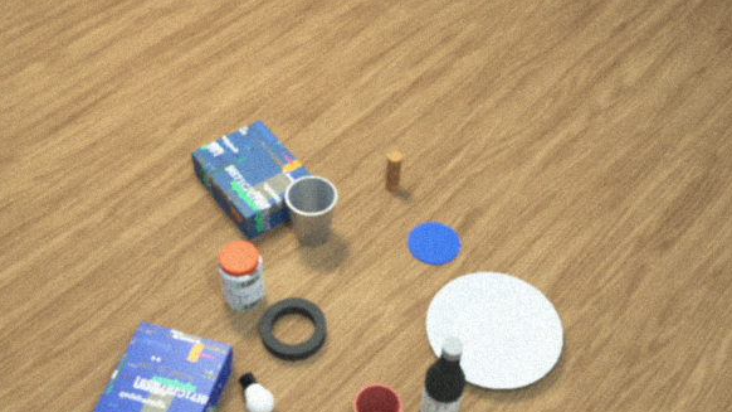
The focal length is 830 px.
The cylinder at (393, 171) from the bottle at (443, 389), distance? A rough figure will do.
~0.5 m
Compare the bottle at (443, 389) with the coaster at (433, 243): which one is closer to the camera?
The bottle
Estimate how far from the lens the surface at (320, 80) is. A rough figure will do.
~1.8 m
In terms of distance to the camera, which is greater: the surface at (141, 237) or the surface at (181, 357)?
The surface at (141, 237)
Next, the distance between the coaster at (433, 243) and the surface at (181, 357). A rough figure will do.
~0.5 m
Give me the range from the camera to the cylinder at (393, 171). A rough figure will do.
~1.6 m
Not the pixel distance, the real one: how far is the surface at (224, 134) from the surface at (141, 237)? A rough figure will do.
~0.3 m
